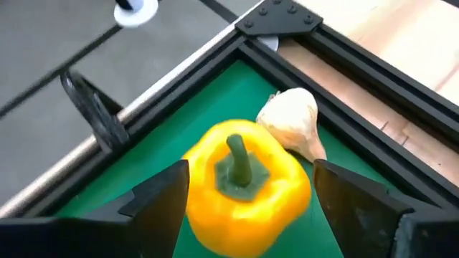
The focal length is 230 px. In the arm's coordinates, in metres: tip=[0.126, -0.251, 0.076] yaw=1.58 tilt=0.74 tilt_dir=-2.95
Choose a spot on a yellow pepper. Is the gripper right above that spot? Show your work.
Yellow pepper: pixel (248, 188)
Going straight down, the gripper lands at: (258, 174)
Gap right in the picture ≈ -0.006 m
Gap up in the picture ≈ -0.007 m
Picture right, in the arm's axes = (cos(yaw), sin(yaw)) = (cos(1.58), sin(1.58)) = (-0.009, 1.000)
Picture up, in the arm's axes = (-sin(yaw), cos(yaw)) = (-1.000, -0.009)
Move = gap right × picture right + gap up × picture up = -0.006 × (-0.009, 1.000) + (-0.007) × (-1.000, -0.009) = (0.007, -0.006) m
Target = tip + move = (0.126, -0.251) + (0.007, -0.006) = (0.133, -0.257) m
Distance to move = √(0.007² + (-0.006)²) = 0.009 m
Lined up (within 0.02 m)? 0.009 < 0.02, so yes
